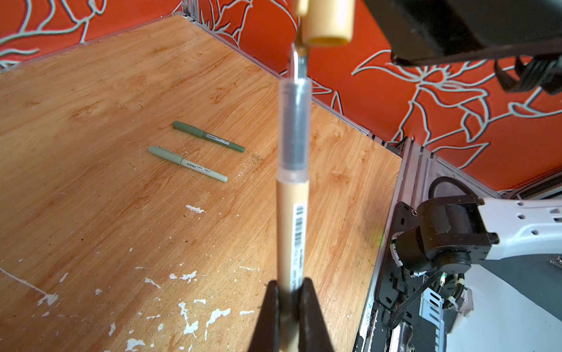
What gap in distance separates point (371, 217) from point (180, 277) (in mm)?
334

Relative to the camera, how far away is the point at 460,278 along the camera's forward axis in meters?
0.38

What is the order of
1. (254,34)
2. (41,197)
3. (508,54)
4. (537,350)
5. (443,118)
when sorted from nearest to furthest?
(508,54) → (41,197) → (537,350) → (443,118) → (254,34)

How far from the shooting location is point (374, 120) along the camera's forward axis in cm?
59.3

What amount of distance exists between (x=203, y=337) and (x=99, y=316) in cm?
12.0

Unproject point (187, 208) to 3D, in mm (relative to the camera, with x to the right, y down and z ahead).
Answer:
(-145, 47, 343)

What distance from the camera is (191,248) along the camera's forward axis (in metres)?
0.32

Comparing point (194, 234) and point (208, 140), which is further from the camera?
point (208, 140)

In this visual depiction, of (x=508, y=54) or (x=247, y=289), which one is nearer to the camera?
(x=508, y=54)

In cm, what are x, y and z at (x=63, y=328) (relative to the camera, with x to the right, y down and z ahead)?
(-23.7, 15.5, 24.9)

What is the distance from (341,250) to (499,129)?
1.456 feet

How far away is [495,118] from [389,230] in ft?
1.11

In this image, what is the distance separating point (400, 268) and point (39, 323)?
48.1 centimetres

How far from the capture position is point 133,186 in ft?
1.12

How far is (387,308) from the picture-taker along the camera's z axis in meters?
0.34

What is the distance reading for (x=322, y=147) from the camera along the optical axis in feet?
1.56

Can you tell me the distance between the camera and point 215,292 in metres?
0.30

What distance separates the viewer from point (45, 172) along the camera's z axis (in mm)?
321

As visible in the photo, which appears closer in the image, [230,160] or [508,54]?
[508,54]

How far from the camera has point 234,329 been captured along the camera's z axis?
283mm

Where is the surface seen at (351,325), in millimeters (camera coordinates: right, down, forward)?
(102, 199, 316)

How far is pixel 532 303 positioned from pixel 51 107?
92.5 cm

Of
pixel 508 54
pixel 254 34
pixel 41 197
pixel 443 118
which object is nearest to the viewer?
pixel 508 54
